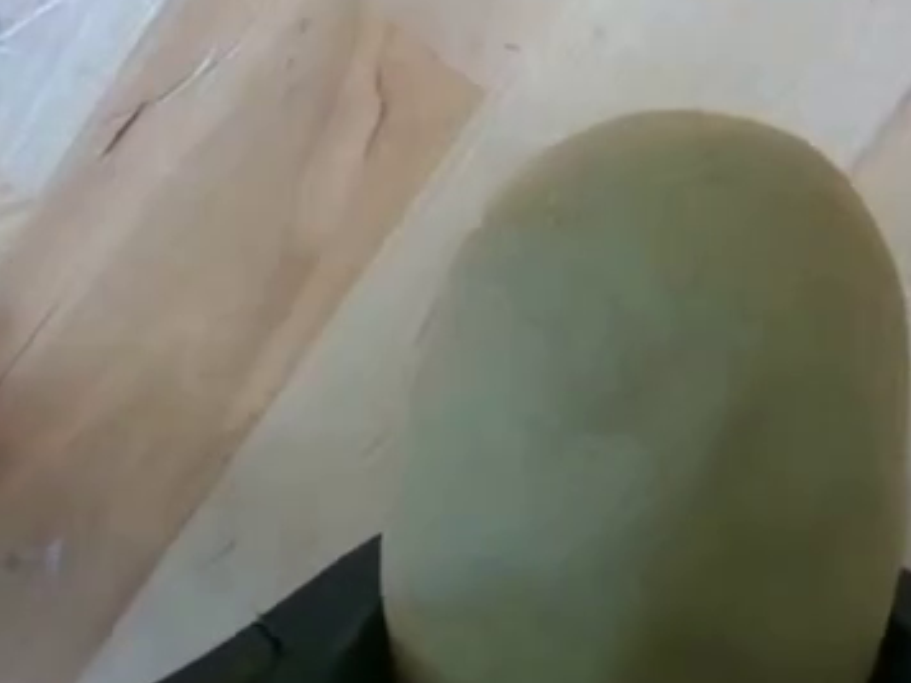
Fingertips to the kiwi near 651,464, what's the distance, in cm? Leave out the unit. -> 4.7
